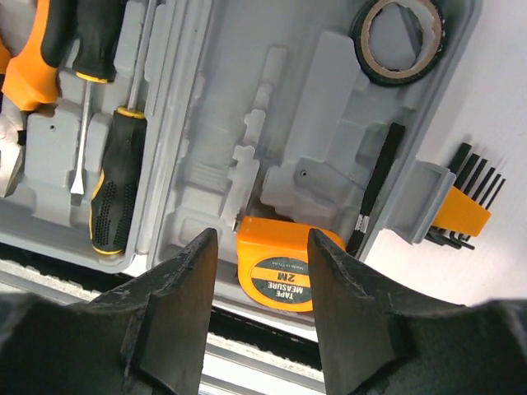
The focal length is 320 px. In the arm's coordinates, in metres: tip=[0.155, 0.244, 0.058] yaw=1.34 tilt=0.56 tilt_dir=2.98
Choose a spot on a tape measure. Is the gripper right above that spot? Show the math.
Tape measure: at (273, 273)
Where the gripper would land: (264, 204)
Offset right in the image ≈ 0.005 m
Offset up in the image ≈ -0.036 m
Image right, in the arm's axes = (cos(yaw), sin(yaw)) = (cos(1.34), sin(1.34)) = (0.229, 0.973)
Image up, in the arm's axes = (-sin(yaw), cos(yaw)) = (-0.973, 0.229)
Move = offset right · image right + offset up · image up = 0.005 · (0.229, 0.973) + (-0.036) · (-0.973, 0.229) = (0.036, -0.003) m
New position = tip + move = (0.155, 0.244) + (0.036, -0.003) = (0.191, 0.241) m
Length of the move = √(0.036² + (-0.003)²) = 0.036 m
Lined up (within 0.02 m)? 0.036 ≥ 0.02, so no
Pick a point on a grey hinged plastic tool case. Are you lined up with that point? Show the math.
Grey hinged plastic tool case: at (258, 96)
Where the gripper would land: (264, 204)
Offset right in the image ≈ -0.005 m
Offset up in the image ≈ 0.059 m
Image right, in the arm's axes = (cos(yaw), sin(yaw)) = (cos(1.34), sin(1.34)) = (0.229, 0.973)
Image up, in the arm's axes = (-sin(yaw), cos(yaw)) = (-0.973, 0.229)
Move = offset right · image right + offset up · image up = -0.005 · (0.229, 0.973) + 0.059 · (-0.973, 0.229) = (-0.059, 0.009) m
New position = tip + move = (0.155, 0.244) + (-0.059, 0.009) = (0.096, 0.253) m
Length of the move = √((-0.059)² + 0.009²) = 0.060 m
Lined up (within 0.02 m)? 0.060 ≥ 0.02, so no
